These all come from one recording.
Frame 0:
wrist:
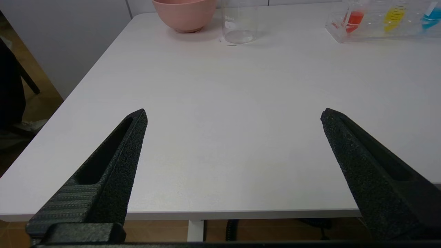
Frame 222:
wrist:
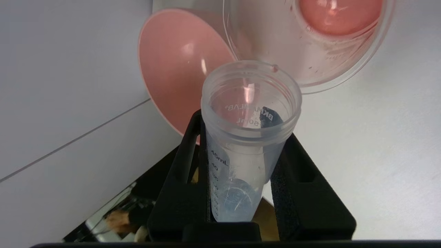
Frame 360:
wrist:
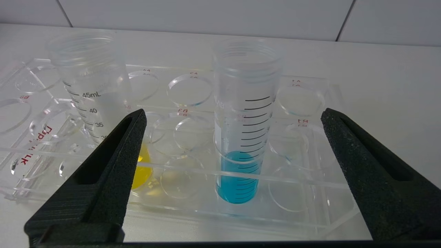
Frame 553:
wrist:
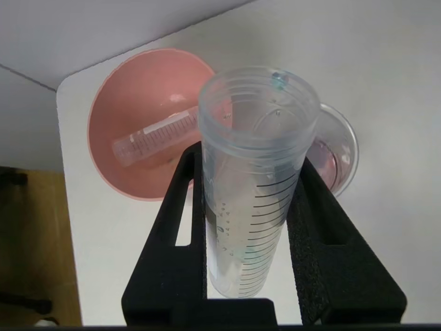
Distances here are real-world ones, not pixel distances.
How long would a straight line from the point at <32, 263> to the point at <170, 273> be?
Approximately 147.6 cm.
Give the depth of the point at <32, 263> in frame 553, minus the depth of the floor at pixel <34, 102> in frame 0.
-42.2 cm.
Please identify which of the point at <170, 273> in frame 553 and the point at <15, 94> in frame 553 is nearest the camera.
The point at <170, 273> in frame 553.
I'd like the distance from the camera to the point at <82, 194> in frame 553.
Approximately 40.7 cm.
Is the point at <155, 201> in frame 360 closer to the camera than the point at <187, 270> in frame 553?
No.
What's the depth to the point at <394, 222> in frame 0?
Approximately 6.9 cm.
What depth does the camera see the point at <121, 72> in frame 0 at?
Approximately 41.5 cm.
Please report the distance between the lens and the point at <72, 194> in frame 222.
Approximately 44.0 cm.
